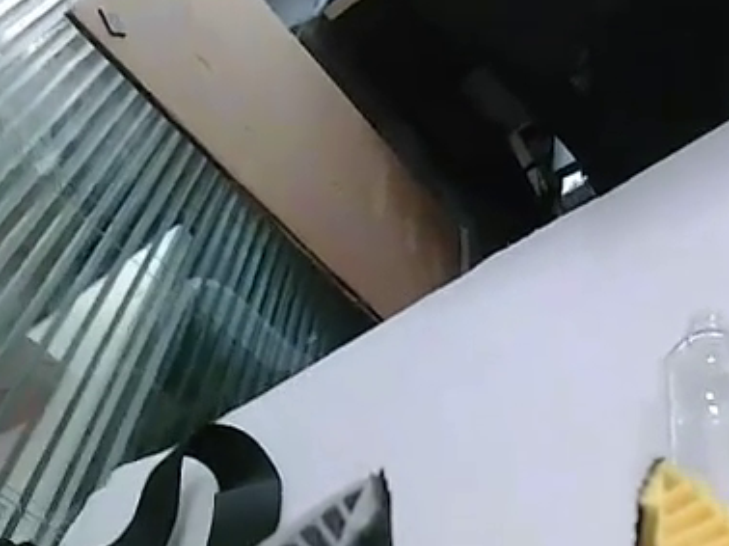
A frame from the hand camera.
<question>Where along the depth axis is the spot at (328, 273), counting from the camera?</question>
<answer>46.5 in.</answer>
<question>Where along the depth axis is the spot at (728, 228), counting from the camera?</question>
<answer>16.6 in.</answer>
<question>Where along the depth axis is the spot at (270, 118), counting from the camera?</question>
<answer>49.4 in.</answer>
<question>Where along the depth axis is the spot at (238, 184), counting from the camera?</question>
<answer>44.2 in.</answer>
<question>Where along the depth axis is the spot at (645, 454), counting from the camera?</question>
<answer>13.7 in.</answer>
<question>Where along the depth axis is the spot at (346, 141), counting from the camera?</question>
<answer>55.8 in.</answer>
